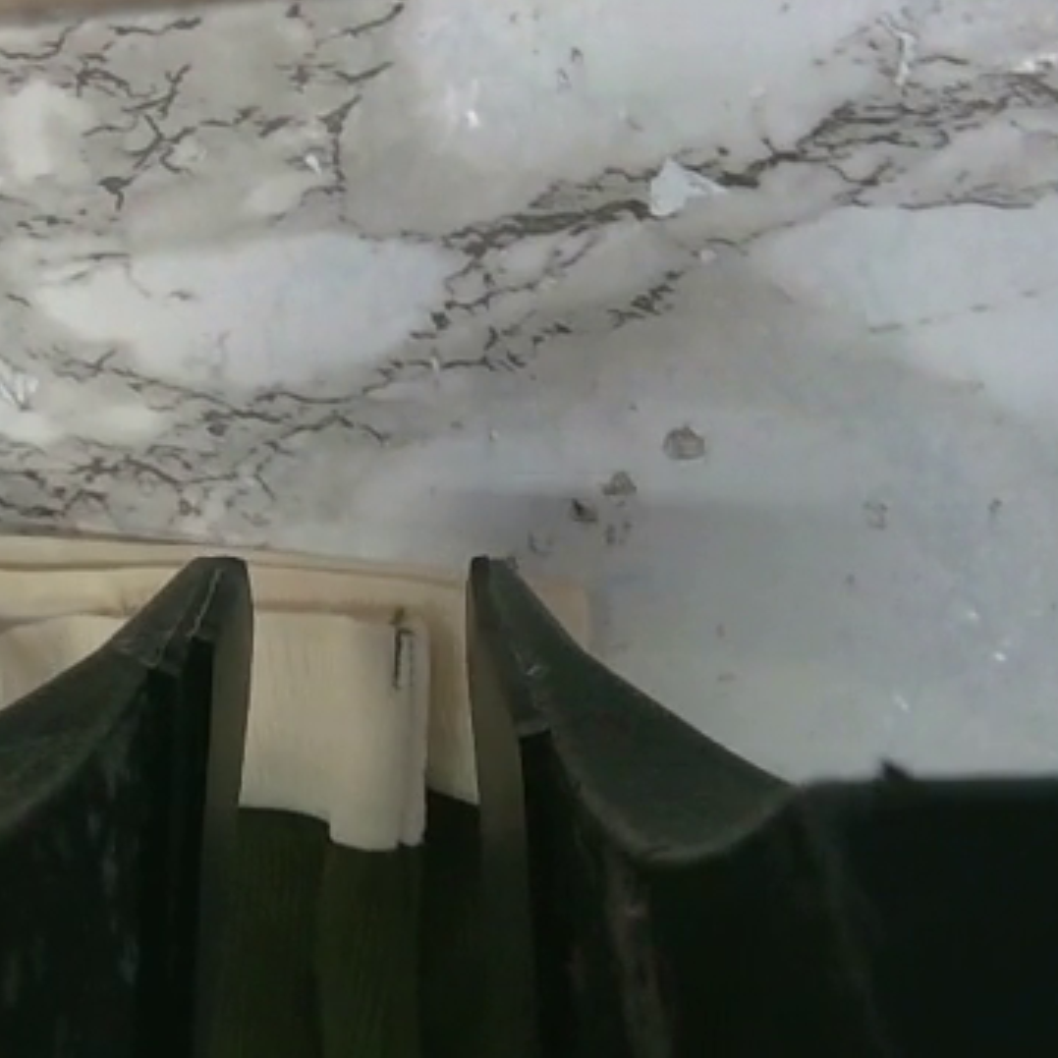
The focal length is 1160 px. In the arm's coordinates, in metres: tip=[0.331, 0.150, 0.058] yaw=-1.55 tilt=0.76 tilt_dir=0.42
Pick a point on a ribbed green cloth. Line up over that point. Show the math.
Ribbed green cloth: at (346, 979)
Going straight down, the gripper lands at: (459, 510)
Error right in the picture: about -0.014 m
Error up in the picture: about -0.076 m
Picture right, in the arm's axes = (cos(yaw), sin(yaw)) = (cos(-1.55), sin(-1.55)) = (0.021, -1.000)
Picture up, in the arm's axes = (-sin(yaw), cos(yaw)) = (1.000, 0.021)
Move = error right * picture right + error up * picture up = -0.014 * (0.021, -1.000) + (-0.076) * (1.000, 0.021) = (-0.076, 0.012) m
New position = tip + move = (0.331, 0.150) + (-0.076, 0.012) = (0.255, 0.162) m
Length of the move = sqrt((-0.076)^2 + 0.012^2) = 0.077 m
Lined up to begin with (within 0.02 m)? 0.077 >= 0.02, so no
